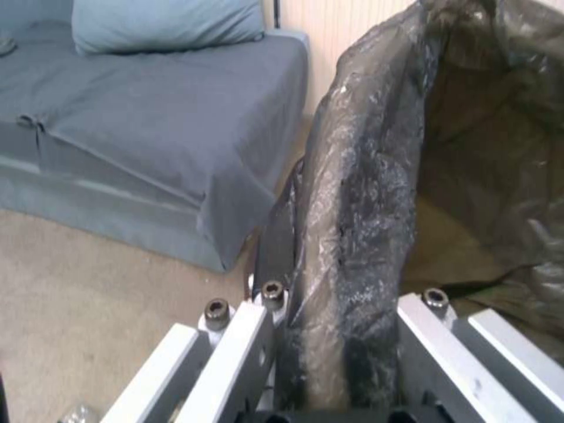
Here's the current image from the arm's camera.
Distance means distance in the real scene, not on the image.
distance from the point at 120,335 to the point at 44,59 is roughly 0.800 m
The point at 88,372 lies at roughly 0.596 m from the camera.
From where the picture was taken, the point at 168,153 is about 0.579 m away.
The nearer to the camera, of the point at 44,59 and the point at 120,335, is the point at 120,335.
The point at 250,141 has a depth from the camera of 0.666 m.
The distance between the lens and the point at 141,324 is 0.677 m.
From where the picture was taken, the point at 107,43 is about 0.976 m away.
Measured point to point, the point at 168,153 and the point at 141,324 are 0.320 m apart.
